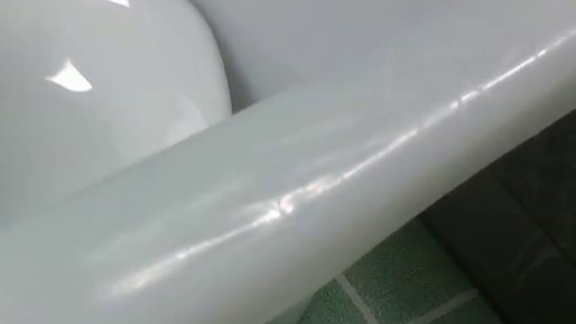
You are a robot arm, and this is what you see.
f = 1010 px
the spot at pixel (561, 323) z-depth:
27.4 centimetres
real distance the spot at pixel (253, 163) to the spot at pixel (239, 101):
15.1 centimetres
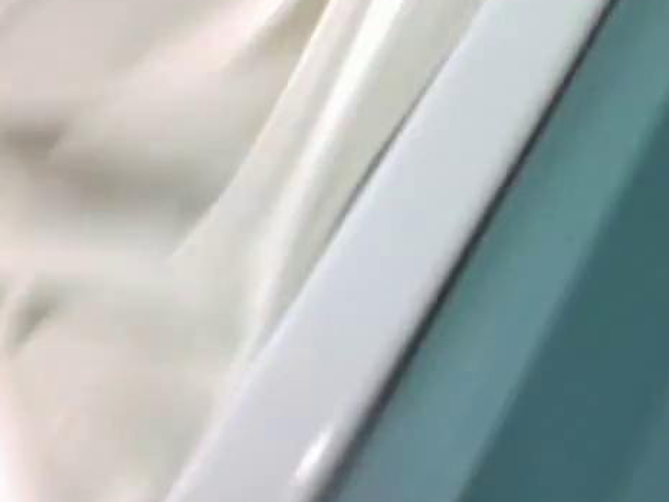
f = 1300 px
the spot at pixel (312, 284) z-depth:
17.9 centimetres
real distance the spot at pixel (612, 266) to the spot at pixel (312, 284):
4.7 centimetres
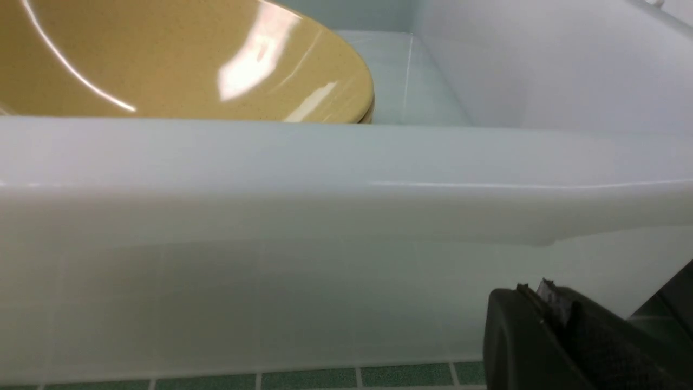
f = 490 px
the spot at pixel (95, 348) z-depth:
19.7 centimetres
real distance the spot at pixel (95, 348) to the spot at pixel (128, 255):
7.5 centimetres
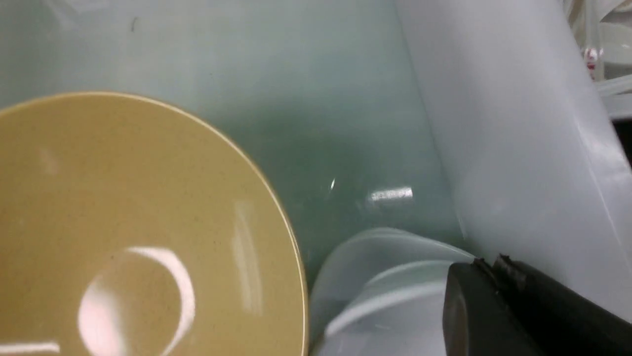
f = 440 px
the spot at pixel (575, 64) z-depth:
20.2 centimetres
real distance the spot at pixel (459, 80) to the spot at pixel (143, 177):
20.1 centimetres
